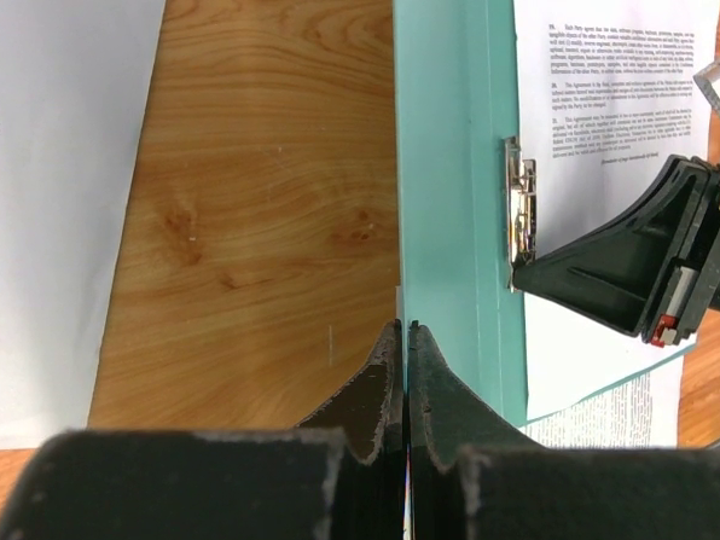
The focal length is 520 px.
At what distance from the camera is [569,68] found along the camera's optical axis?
328mm

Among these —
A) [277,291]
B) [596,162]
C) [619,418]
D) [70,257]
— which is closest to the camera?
[70,257]

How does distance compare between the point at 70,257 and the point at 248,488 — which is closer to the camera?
the point at 248,488

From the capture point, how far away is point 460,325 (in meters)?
0.317

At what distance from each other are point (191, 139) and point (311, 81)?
0.064 m

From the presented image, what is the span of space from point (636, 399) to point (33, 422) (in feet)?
1.372

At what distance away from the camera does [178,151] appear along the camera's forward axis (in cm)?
24.0

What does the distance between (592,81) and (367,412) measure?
1.097ft

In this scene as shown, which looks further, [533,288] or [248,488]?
[533,288]

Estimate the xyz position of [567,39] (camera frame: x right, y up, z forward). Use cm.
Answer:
(13.3, 14.9, 32.4)

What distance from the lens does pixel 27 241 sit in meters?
0.222

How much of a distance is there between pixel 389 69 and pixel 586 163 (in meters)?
0.161

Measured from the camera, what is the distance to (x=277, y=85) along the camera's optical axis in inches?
10.00

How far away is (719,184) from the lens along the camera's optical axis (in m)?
0.250

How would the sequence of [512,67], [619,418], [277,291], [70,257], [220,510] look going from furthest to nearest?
[619,418]
[512,67]
[277,291]
[70,257]
[220,510]

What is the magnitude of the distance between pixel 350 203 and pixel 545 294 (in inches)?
5.34

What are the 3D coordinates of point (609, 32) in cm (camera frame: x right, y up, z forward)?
(17.0, 16.2, 33.9)

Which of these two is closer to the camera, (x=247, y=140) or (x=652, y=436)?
(x=247, y=140)

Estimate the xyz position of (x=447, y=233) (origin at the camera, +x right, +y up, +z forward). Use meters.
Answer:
(0.051, 0.021, 0.301)

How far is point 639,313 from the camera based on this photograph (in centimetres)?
28.8

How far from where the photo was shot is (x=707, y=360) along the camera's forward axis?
464mm

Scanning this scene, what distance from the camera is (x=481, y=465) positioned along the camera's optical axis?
0.034 metres

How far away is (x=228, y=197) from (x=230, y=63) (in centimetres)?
6.1
